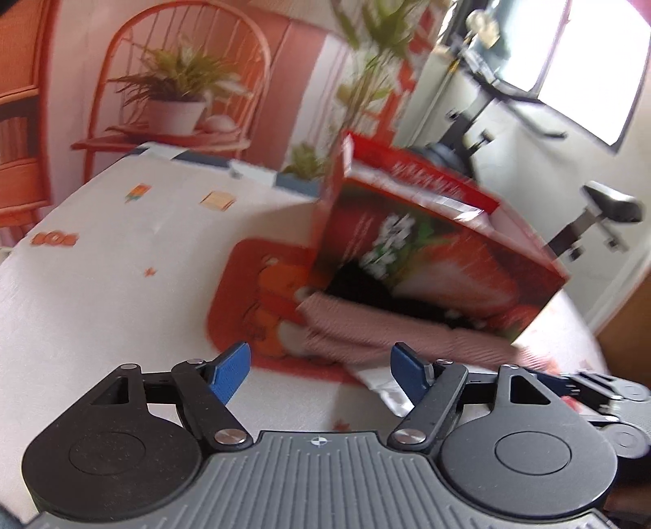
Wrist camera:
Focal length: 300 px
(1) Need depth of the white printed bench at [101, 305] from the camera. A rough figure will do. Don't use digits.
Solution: Two hundred thirteen millimetres.
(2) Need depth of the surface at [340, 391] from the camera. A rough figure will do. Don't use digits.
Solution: Two hundred thirty-seven millimetres.
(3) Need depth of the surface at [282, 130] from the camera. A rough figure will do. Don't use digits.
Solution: Seven hundred fifty-nine millimetres.
